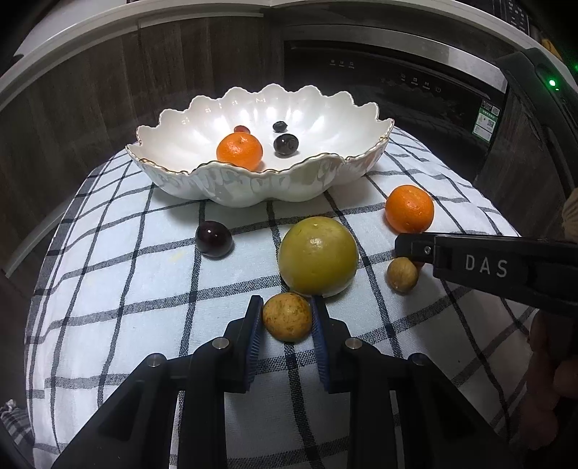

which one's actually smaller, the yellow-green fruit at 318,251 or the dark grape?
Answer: The dark grape.
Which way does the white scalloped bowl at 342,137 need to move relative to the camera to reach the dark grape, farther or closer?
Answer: Closer.
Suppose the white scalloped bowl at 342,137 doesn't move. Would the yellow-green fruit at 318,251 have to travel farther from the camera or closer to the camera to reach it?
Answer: Farther.
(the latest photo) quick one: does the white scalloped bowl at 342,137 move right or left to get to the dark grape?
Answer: Left.
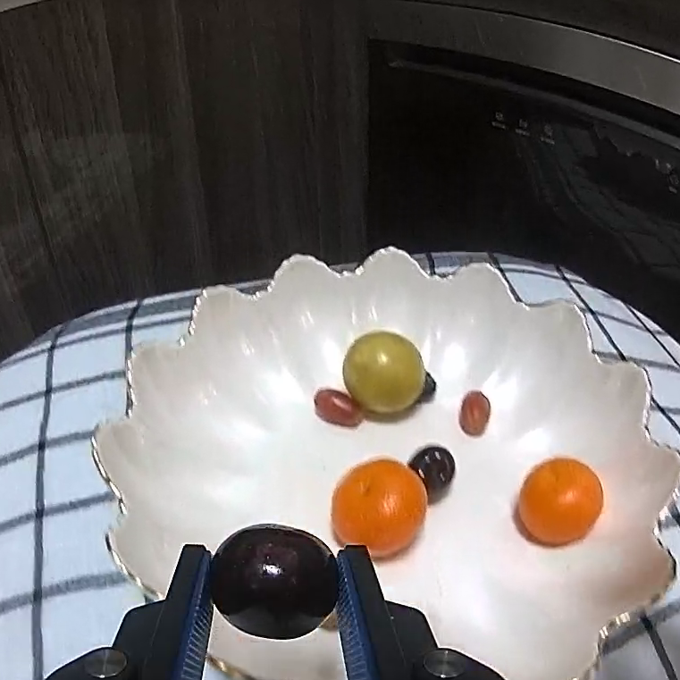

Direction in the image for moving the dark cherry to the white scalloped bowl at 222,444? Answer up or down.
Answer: Up.
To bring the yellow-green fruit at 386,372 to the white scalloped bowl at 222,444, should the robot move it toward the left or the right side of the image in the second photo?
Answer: Left.
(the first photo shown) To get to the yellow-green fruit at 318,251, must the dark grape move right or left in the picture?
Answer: Right.
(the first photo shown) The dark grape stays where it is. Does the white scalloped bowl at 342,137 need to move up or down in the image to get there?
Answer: Down.
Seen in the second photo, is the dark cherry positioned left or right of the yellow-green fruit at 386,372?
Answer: Left.
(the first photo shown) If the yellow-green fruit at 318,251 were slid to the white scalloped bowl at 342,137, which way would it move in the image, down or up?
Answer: Up.
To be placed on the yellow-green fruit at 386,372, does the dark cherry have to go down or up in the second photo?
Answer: Up.
